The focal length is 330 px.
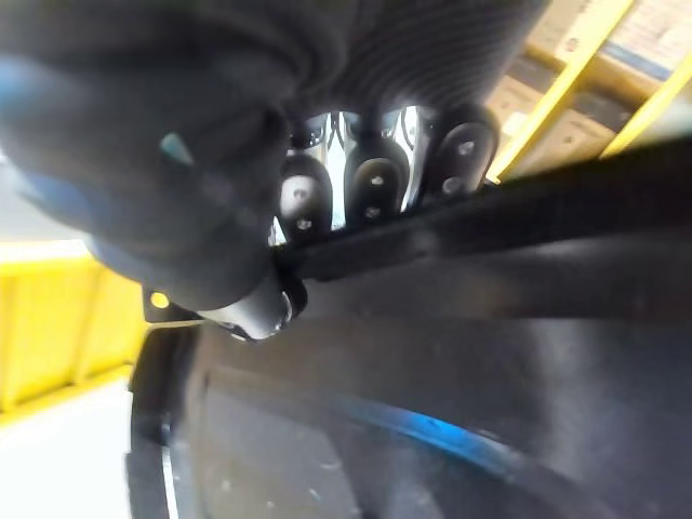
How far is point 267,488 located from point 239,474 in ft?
0.05

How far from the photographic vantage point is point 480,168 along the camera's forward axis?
92mm

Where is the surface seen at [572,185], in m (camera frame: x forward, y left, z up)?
(0.068, -0.049, 0.018)

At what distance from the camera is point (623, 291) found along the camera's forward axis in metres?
0.07

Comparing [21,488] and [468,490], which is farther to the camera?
[21,488]

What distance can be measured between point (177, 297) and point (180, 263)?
0.049 feet

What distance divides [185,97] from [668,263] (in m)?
0.09

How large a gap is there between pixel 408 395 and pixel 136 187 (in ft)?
0.27

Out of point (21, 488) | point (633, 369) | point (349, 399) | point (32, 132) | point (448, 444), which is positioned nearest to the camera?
point (32, 132)

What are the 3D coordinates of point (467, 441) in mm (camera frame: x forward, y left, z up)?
(81, -33, -42)

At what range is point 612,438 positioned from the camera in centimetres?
6.3

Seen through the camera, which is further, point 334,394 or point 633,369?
point 334,394

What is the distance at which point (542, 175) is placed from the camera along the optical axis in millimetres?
75

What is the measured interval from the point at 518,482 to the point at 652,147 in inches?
2.84

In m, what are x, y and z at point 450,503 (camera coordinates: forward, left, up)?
(0.082, -0.029, -0.059)

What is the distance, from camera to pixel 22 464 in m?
0.84

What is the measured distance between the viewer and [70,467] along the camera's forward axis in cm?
89.4

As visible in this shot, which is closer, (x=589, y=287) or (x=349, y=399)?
(x=589, y=287)

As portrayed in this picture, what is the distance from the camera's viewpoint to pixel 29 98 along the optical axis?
37 millimetres

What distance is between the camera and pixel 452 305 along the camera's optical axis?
0.288ft

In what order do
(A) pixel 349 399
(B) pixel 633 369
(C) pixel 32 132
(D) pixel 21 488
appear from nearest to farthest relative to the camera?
(C) pixel 32 132 < (B) pixel 633 369 < (A) pixel 349 399 < (D) pixel 21 488

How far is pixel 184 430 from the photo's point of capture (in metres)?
0.17
